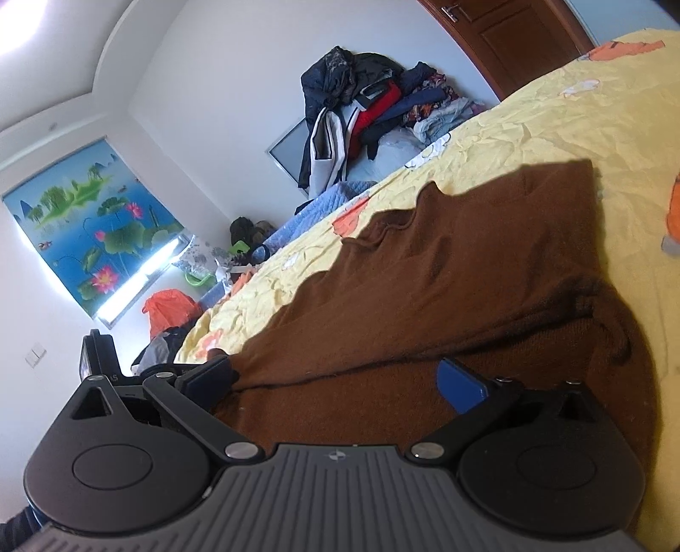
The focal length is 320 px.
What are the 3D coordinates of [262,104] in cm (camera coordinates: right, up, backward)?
(-61.8, 151.0, -227.9)

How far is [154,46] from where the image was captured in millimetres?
2022

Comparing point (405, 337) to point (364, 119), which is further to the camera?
point (364, 119)

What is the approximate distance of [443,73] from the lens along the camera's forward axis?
1746 mm

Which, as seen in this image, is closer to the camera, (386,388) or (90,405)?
(90,405)

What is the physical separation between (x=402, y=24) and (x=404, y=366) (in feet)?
7.83

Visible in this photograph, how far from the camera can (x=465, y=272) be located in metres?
0.20

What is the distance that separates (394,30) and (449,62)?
0.45 m

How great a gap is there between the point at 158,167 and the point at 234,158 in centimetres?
83.9

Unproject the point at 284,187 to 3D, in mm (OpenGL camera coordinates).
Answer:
(-471, 882, -2743)

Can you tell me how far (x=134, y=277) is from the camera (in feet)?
7.09

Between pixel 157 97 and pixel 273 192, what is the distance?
5.433 ft

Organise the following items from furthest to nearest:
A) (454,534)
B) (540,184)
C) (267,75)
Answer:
(267,75) → (540,184) → (454,534)

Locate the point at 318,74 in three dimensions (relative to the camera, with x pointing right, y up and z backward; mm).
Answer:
(-117, 1428, -1793)

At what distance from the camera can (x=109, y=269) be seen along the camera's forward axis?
2015mm

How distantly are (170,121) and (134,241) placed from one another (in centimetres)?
131.6

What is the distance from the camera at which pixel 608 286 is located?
110 mm

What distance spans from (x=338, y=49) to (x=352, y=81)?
437 millimetres

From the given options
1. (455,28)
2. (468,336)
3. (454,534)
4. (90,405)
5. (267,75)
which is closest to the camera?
(454,534)

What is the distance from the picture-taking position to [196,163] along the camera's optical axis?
2801 mm

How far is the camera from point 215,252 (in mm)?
2597

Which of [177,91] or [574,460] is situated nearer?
[574,460]

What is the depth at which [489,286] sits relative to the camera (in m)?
0.17
